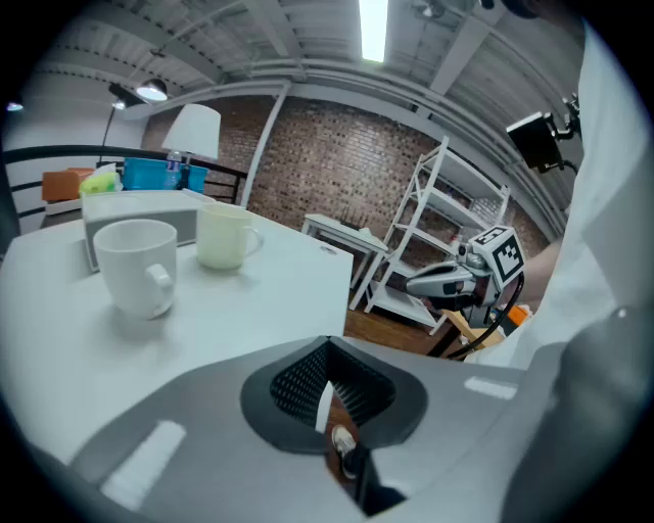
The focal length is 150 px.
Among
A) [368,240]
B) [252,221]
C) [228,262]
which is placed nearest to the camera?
[228,262]

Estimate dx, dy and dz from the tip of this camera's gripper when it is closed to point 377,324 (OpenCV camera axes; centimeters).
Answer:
(56.2, 67.3, 151.8)

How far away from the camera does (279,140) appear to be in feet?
6.261

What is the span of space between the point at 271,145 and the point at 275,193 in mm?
762

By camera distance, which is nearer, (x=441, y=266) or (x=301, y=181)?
(x=441, y=266)

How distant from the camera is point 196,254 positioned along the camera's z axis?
22.7 centimetres

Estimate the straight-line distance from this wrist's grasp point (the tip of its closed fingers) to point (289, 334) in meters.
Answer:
0.088

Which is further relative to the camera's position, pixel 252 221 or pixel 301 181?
pixel 301 181

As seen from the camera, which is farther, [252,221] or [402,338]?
[402,338]

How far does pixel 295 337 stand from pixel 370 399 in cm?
12.3

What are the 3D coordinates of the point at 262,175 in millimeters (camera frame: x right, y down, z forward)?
(-1006, -1322, 2111)

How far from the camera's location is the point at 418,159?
5.588ft

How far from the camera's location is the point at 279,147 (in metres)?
1.943

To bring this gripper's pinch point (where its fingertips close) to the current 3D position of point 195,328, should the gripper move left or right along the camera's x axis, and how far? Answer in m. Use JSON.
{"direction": "left", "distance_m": 0.143}

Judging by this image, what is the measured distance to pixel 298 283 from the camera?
0.284 meters

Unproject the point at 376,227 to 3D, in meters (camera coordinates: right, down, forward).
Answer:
(0.692, -0.465, 2.084)

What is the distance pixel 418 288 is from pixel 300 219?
2.177 meters

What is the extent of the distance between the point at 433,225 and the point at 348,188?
130.8 centimetres

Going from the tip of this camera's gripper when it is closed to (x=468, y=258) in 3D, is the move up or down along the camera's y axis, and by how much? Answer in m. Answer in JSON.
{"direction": "up", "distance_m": 0.056}

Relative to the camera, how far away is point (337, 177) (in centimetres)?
196.3

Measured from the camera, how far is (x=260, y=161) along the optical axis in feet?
6.713

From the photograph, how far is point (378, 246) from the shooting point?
4.729ft

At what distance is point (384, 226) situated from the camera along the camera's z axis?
6.769 feet

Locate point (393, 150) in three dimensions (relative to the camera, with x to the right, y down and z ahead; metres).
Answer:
(0.896, -1.478, 1.724)

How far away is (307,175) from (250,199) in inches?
39.54

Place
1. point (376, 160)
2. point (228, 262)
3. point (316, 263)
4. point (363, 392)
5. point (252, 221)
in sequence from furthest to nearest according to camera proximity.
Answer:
point (376, 160) > point (252, 221) > point (316, 263) > point (228, 262) > point (363, 392)

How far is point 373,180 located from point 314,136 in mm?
1050
